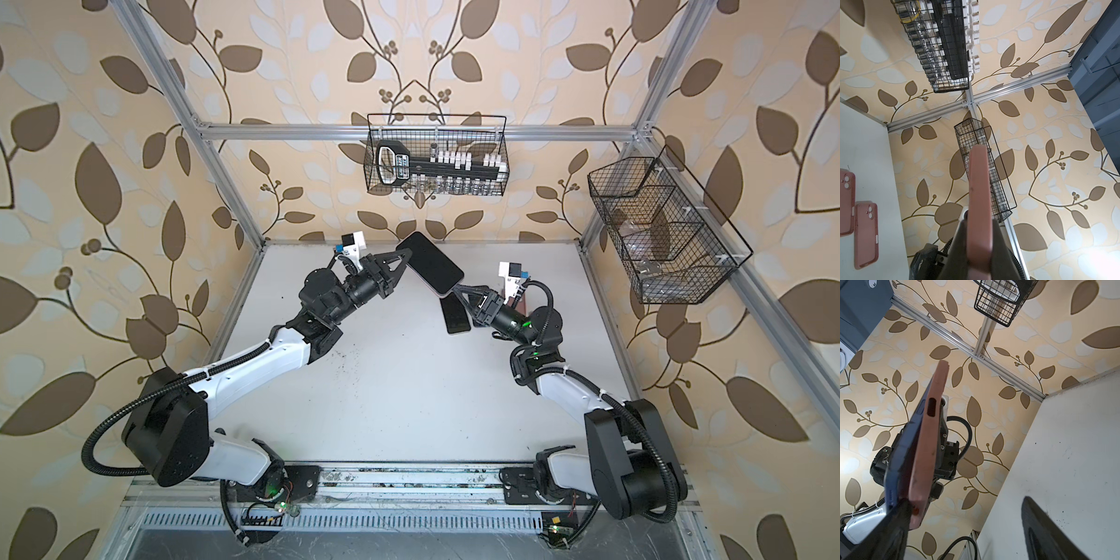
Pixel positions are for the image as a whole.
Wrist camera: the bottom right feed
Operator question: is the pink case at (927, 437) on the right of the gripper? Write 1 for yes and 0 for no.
0

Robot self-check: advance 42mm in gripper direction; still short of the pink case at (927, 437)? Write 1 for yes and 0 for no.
0

